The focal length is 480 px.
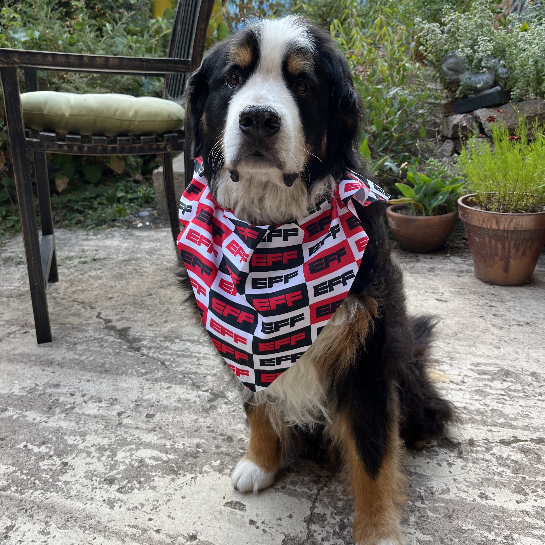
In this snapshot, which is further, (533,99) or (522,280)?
(533,99)

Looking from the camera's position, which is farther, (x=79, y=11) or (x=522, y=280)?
(x=79, y=11)

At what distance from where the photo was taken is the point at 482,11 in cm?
412

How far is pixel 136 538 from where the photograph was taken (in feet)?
4.59

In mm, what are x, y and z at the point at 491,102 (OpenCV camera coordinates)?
(1797, -1395, 3953)

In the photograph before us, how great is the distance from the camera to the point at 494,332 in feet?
8.18

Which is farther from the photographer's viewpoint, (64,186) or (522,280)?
(64,186)

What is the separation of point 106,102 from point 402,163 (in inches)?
103

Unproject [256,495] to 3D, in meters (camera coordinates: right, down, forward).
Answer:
(-0.05, 0.74, 1.59)

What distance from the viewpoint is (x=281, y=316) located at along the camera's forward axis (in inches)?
55.4

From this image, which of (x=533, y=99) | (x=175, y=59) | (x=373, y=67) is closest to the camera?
(x=175, y=59)

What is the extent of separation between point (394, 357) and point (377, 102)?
3307 mm

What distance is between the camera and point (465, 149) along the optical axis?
4.08 metres

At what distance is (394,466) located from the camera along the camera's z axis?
146 cm

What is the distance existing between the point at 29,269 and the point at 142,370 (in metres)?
0.77

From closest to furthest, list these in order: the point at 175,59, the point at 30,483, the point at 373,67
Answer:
the point at 30,483
the point at 175,59
the point at 373,67

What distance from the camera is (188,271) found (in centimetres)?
157

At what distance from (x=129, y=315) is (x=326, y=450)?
59.6 inches

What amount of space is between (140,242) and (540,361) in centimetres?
297

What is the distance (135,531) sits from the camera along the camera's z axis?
1424 millimetres

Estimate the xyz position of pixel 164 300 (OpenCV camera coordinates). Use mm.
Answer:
(-667, 171, 2975)

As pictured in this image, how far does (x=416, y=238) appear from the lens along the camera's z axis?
355 centimetres

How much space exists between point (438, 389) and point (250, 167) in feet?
4.01
